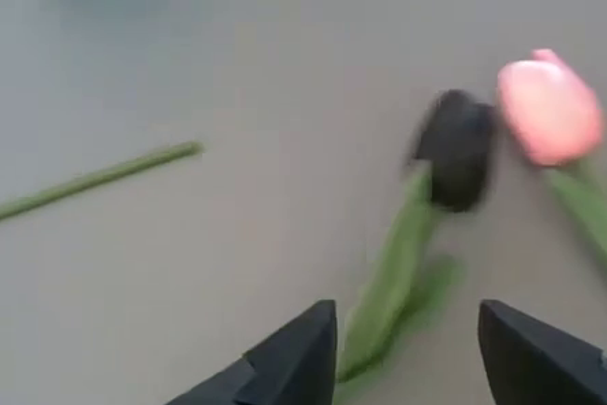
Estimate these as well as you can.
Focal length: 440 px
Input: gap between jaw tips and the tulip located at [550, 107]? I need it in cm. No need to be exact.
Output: 12 centimeters
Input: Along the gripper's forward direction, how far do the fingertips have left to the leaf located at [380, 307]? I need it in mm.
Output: 57 millimeters
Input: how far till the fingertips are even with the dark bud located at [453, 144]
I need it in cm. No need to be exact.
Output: 8 centimeters
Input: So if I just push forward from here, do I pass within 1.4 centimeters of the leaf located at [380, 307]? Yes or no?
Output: no
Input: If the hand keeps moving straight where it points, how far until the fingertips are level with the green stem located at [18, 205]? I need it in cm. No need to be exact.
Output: 8 centimeters
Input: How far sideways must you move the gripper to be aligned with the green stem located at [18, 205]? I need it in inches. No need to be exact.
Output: 6 inches left
